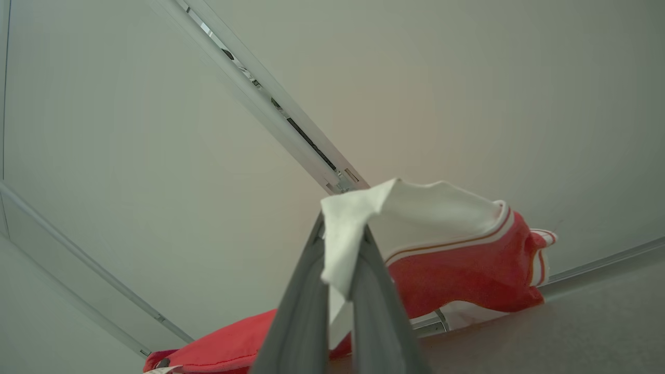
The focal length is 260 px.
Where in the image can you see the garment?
(457, 270)

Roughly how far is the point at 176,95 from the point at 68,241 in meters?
0.746

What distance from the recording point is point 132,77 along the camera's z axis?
515mm

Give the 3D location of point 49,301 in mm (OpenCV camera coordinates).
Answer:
(-1012, 412, 866)

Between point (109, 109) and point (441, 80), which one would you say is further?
point (109, 109)

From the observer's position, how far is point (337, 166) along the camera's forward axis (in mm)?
487

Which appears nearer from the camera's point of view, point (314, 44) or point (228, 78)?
point (314, 44)

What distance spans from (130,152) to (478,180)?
0.755 metres

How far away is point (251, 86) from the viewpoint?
17.97 inches

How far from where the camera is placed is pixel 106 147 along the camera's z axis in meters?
0.625

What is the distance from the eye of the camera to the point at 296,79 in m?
0.439

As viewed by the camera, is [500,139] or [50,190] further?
[50,190]

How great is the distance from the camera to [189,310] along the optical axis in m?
0.847

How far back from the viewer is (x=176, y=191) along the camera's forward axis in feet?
2.040

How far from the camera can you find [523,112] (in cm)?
36.1

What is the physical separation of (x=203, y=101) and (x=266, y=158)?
16.4cm

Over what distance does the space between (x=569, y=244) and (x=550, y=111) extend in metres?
0.234

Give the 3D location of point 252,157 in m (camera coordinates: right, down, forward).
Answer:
(-0.159, -0.059, 0.520)
